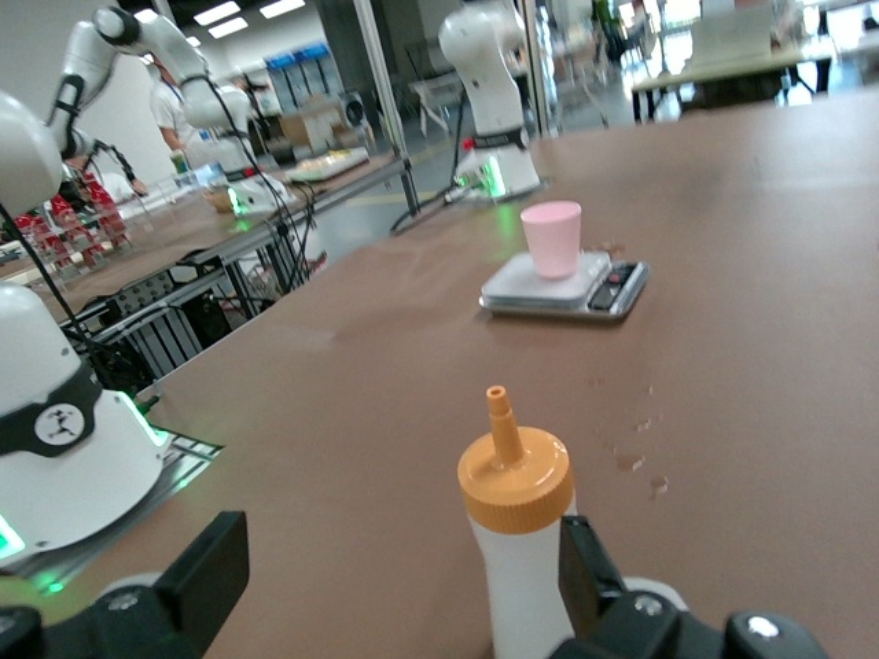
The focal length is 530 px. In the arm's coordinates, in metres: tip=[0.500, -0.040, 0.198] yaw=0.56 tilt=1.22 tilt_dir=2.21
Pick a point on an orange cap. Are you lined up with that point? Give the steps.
Orange cap: at (514, 472)
Where the gripper would land, going straight down: below the picture
Gap right in the picture ≈ 0.034 m
Gap up in the picture ≈ 0.062 m
Picture right, in the arm's axes = (cos(yaw), sin(yaw)) = (cos(0.56), sin(0.56)) = (0.847, 0.531)
Picture up, in the arm's axes = (-sin(yaw), cos(yaw)) = (-0.531, 0.847)
Move = gap right × picture right + gap up × picture up = 0.034 × (0.847, 0.531) + 0.062 × (-0.531, 0.847) = (-0.004, 0.071) m
New position = tip + move = (0.500, -0.040) + (-0.004, 0.071) = (0.496, 0.031) m
Distance to move = √((-0.004)² + 0.071²) = 0.071 m
Lined up (within 0.02 m)? 0.071 ≥ 0.02, so no
